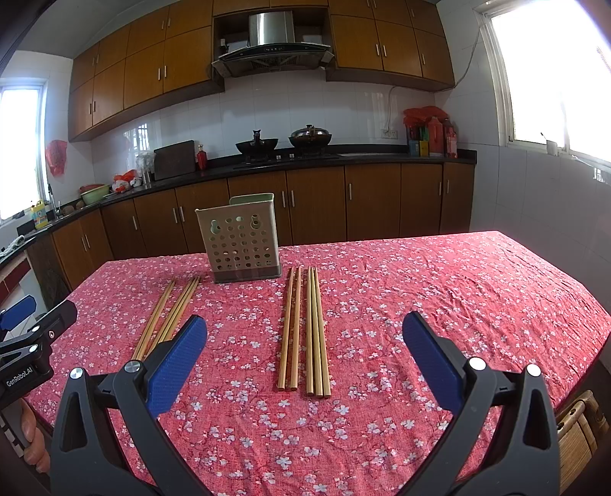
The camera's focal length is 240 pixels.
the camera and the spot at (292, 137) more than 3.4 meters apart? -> nope
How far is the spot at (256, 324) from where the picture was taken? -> around 0.31 meters
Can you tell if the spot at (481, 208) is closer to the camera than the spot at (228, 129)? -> yep
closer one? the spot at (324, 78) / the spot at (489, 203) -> the spot at (489, 203)
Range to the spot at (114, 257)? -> around 1.49 meters
